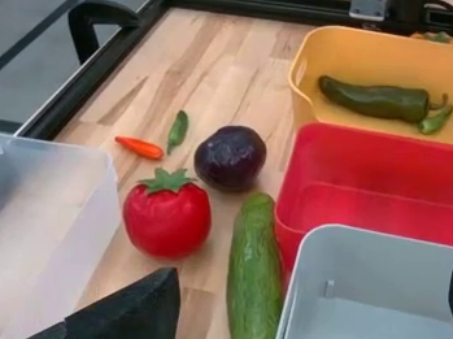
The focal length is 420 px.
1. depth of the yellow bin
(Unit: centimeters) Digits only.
48
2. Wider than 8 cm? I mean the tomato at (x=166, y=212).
nope
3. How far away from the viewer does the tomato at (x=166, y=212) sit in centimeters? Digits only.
31
